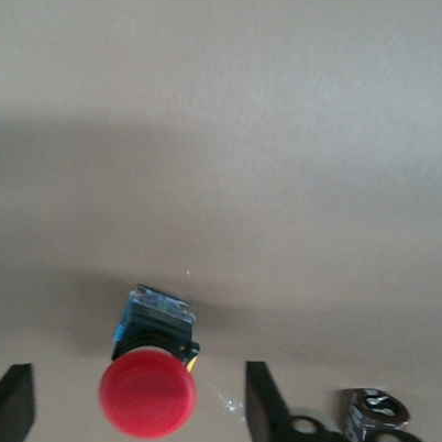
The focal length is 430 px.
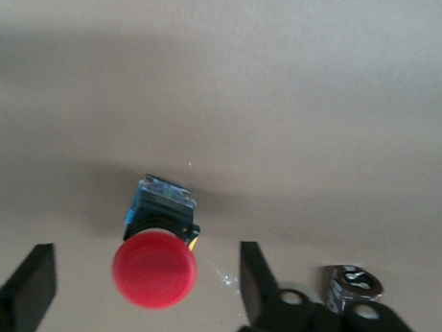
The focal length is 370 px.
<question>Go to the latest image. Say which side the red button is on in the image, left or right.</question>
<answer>left</answer>
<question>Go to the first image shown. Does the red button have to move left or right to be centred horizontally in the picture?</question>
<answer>right</answer>
